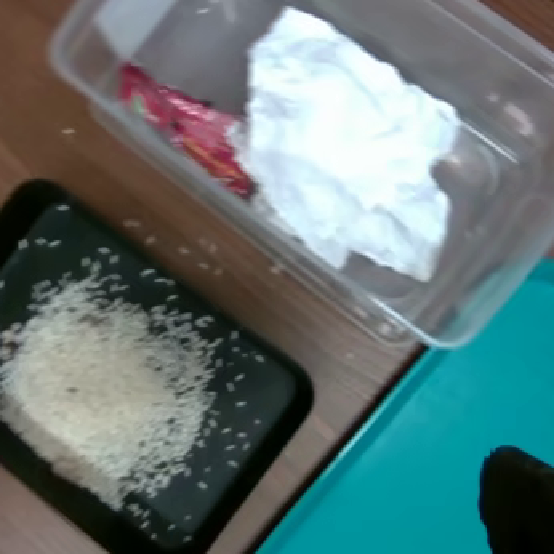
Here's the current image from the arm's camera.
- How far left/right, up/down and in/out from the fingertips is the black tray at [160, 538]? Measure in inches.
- 2.3 inches to the left; 11.0 inches down; 7.9 inches forward
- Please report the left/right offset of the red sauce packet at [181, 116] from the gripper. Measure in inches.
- 1.7 inches to the left
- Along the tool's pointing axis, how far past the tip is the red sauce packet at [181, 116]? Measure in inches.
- 13.7 inches
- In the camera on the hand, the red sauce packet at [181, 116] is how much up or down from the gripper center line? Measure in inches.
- 0.5 inches up
